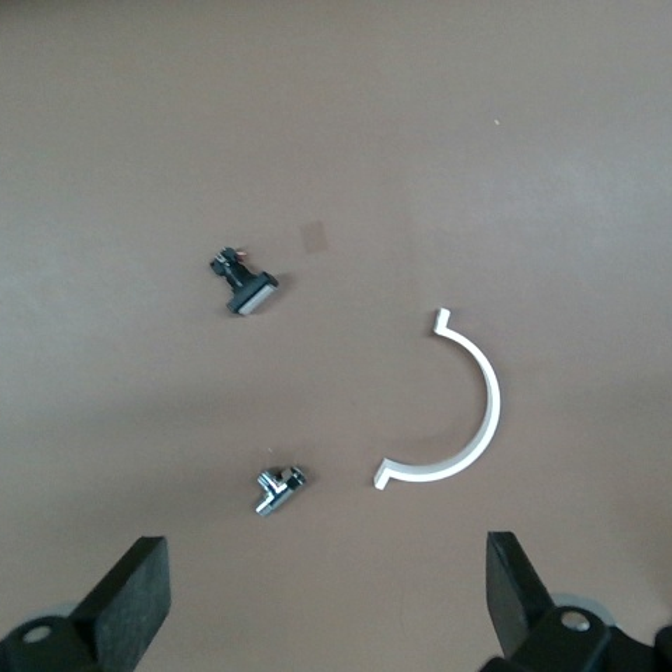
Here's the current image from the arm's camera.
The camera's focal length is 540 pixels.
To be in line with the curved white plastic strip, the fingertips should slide 3.9 centimetres to the right.
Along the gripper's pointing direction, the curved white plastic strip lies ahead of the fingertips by 38.1 centimetres.
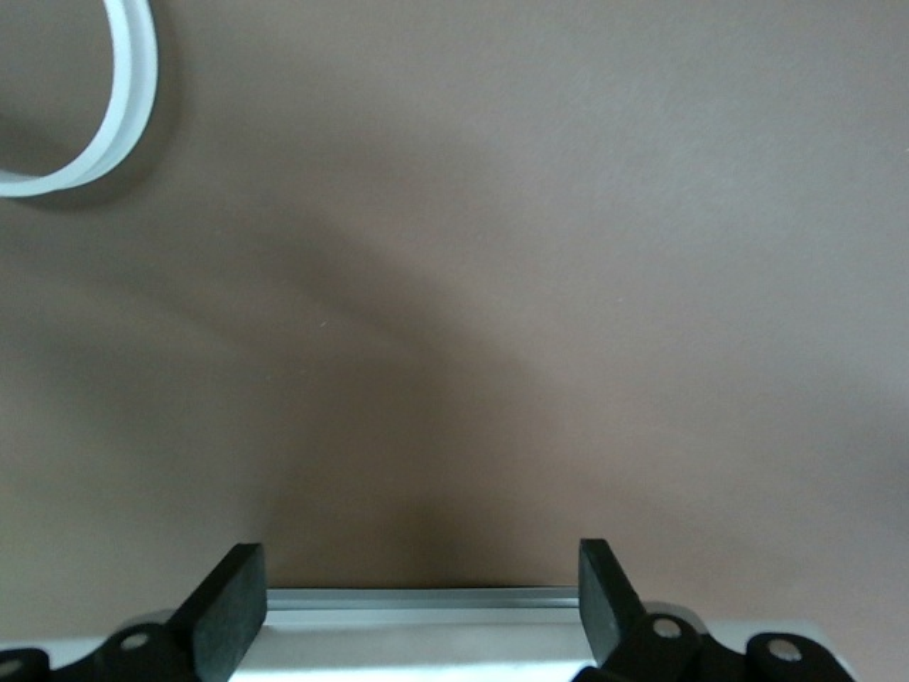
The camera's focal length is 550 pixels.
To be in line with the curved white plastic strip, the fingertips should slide 14.8 centimetres to the left.
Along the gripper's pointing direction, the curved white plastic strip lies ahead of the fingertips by 11.8 centimetres.
